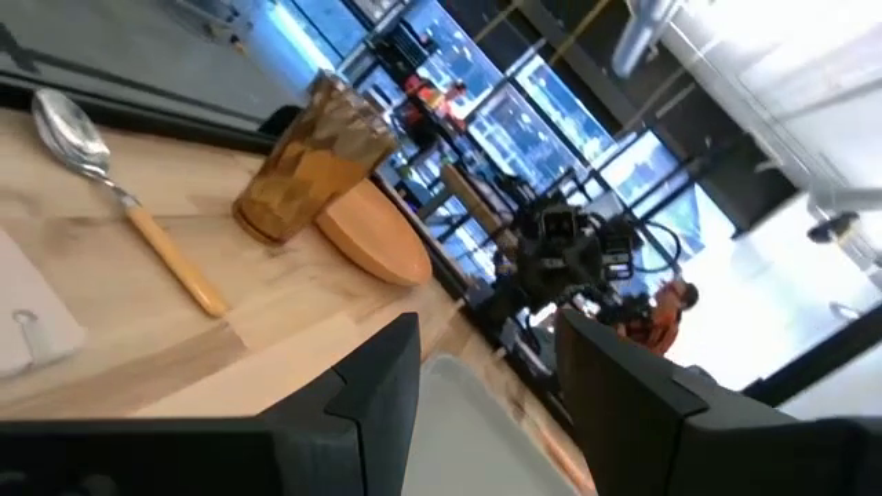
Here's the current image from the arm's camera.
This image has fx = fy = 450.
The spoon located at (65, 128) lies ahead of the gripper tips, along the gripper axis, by 21 cm.
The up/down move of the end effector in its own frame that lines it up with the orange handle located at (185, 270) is 6 cm down.
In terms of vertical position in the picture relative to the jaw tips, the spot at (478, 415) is further down.
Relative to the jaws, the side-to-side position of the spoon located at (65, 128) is 27 cm to the left.
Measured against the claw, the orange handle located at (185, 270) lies left.
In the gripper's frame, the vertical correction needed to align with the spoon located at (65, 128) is 3 cm up.
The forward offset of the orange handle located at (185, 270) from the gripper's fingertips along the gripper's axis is 19 cm.
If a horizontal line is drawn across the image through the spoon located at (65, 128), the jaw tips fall below it.
